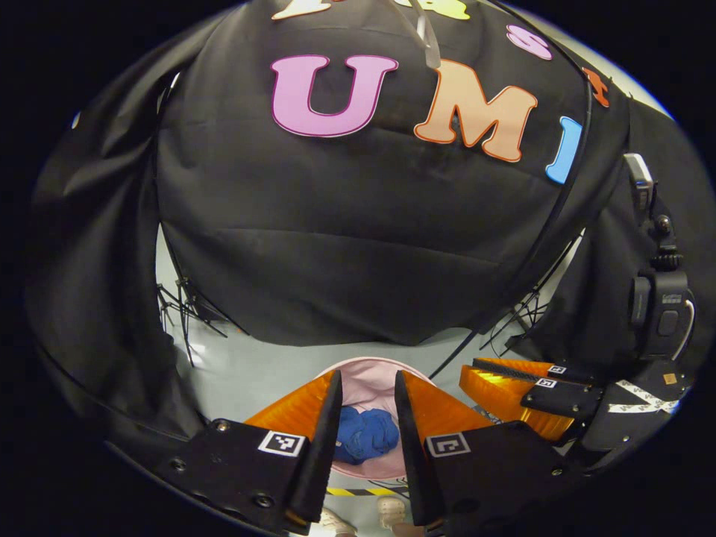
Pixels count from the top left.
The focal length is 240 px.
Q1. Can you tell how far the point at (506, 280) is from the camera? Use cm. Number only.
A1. 72

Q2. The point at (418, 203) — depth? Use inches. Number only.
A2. 22

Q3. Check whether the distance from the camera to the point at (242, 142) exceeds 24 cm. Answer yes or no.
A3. Yes

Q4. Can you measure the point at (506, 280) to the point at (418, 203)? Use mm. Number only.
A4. 459

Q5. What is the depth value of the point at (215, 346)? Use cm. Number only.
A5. 96

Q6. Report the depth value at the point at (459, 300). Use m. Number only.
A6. 0.80

